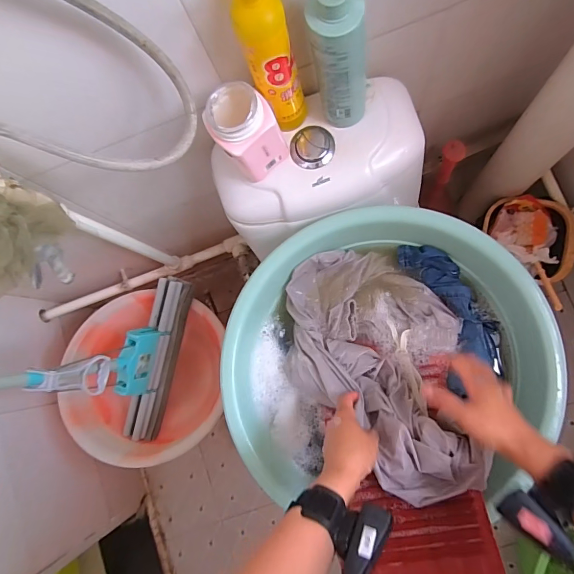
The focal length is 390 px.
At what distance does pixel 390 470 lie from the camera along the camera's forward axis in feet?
1.53

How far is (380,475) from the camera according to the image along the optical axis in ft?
1.54

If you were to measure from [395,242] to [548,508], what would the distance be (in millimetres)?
404

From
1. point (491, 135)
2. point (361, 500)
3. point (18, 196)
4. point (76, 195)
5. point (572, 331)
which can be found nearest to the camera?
point (361, 500)

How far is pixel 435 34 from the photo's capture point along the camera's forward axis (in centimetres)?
57.6

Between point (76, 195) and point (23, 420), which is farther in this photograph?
point (23, 420)

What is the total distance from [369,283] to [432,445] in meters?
0.27

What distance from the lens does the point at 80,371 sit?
28.54 inches

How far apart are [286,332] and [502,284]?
13.26 inches

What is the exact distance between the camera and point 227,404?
1.921 feet

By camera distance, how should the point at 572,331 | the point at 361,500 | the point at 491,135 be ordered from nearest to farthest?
the point at 361,500
the point at 491,135
the point at 572,331

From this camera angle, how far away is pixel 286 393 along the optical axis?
0.62 meters

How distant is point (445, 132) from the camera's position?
34.04 inches

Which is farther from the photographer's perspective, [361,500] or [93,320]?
[93,320]

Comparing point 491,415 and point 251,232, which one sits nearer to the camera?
point 491,415

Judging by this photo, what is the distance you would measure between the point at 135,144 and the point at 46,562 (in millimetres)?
863

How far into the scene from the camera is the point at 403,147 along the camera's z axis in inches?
23.40

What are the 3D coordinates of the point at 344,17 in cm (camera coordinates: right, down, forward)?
(6.2, -27.9, 41.6)

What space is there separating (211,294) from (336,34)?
91.4 centimetres

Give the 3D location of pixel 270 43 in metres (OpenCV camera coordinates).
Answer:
(-0.016, -0.270, 0.450)

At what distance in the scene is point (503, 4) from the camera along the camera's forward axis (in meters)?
0.57

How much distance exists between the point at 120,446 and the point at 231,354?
0.50 metres

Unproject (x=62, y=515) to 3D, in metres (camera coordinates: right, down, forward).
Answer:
(-0.492, 0.508, 0.883)
